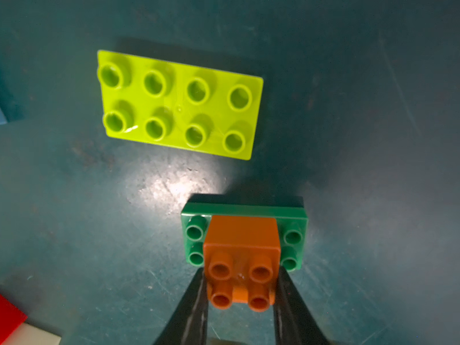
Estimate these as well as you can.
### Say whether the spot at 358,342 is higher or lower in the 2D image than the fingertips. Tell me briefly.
In the 2D image, the spot at 358,342 appears lower than the fingertips.

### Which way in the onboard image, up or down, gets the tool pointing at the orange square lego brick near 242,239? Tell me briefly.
Up, toward the orange square lego brick near 242,239.

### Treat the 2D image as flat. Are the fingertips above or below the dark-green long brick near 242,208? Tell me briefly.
The fingertips appear below the dark-green long brick near 242,208 in the 2D image.

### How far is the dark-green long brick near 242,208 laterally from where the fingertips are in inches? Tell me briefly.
Close to 0.1 inches to the right.

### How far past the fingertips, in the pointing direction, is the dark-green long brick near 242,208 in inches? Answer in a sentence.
I'd say 0.7 inches.

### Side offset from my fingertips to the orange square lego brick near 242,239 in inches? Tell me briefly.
0.1 inches to the right, more or less.

